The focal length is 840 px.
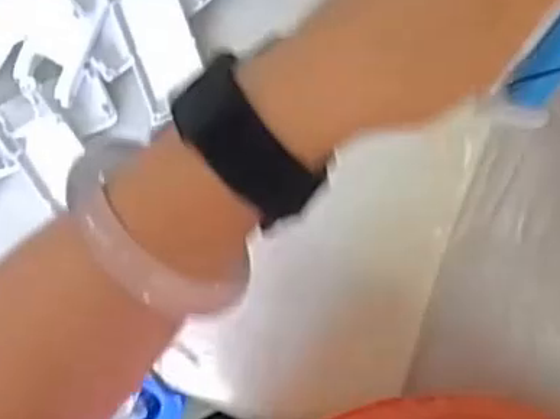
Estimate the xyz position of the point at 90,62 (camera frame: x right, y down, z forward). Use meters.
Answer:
(-0.109, -0.084, 0.475)

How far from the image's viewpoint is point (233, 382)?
1.642 feet

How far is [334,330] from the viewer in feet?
1.640

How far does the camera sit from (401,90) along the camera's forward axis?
0.255 meters

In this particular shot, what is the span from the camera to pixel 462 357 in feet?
1.602

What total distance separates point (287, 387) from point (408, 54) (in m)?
0.293

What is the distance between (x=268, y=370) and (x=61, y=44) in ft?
0.732

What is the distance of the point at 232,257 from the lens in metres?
0.304

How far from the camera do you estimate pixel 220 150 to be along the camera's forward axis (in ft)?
0.870

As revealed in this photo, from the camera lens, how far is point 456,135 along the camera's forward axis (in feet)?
1.542

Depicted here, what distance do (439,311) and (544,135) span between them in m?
0.115

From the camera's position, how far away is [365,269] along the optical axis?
0.495 meters

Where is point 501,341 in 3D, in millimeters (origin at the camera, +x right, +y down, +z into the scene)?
(125, 73, 488)

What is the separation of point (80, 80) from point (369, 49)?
0.265 meters

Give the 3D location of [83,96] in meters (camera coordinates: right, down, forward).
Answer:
(-0.113, -0.066, 0.479)

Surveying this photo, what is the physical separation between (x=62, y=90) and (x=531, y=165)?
0.267 m

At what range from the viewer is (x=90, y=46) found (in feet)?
1.551
